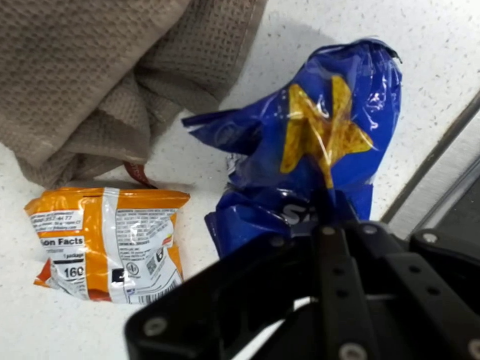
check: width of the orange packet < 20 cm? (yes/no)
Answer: Yes.
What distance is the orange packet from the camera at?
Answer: 25.9 cm.
